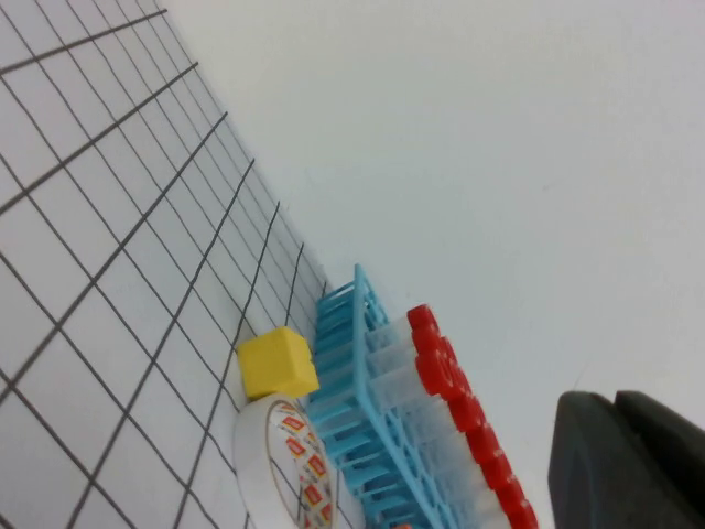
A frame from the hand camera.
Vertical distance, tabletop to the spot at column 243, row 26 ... 5.0cm
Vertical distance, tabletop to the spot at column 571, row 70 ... 29.9cm
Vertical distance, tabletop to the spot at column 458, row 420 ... 9.5cm
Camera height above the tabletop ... 17.1cm
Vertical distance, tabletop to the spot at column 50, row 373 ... 0.0cm
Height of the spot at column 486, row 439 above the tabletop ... 10.6cm
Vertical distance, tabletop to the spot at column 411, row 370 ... 8.6cm
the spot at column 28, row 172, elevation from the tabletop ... 0.0cm
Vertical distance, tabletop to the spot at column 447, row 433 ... 8.1cm
